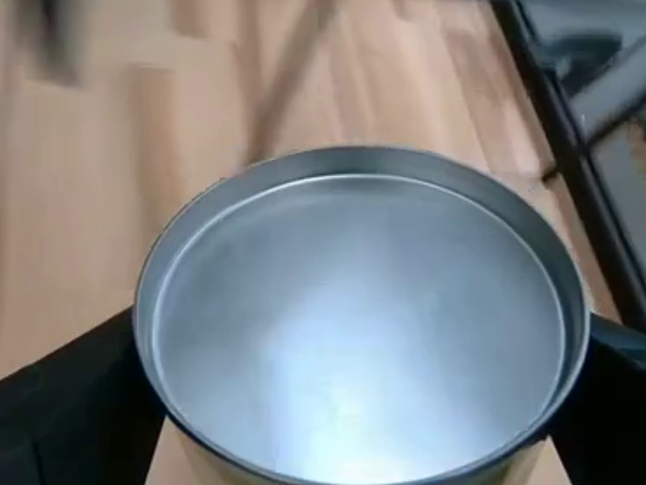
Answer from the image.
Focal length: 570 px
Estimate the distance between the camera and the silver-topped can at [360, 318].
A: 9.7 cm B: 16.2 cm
A: 9.7 cm
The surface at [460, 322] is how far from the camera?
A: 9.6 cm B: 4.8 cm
A: 9.6 cm
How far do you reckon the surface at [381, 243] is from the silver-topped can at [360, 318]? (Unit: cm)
1.7 cm
